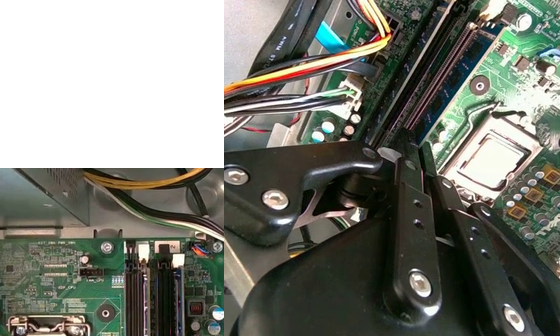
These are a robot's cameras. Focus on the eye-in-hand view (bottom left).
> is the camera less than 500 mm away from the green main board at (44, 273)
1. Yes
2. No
1
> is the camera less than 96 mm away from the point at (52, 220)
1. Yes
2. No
2
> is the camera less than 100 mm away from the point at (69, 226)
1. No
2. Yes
1
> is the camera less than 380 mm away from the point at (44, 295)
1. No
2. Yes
2
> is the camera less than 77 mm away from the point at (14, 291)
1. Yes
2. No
2
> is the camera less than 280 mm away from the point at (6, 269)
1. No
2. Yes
2
